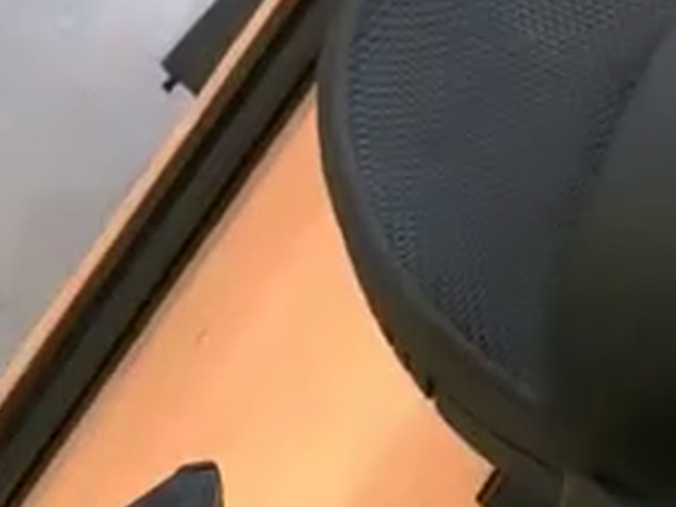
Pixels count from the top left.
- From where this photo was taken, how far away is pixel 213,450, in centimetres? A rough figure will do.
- 33cm
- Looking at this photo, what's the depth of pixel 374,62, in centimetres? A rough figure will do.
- 15cm
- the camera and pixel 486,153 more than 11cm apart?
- yes
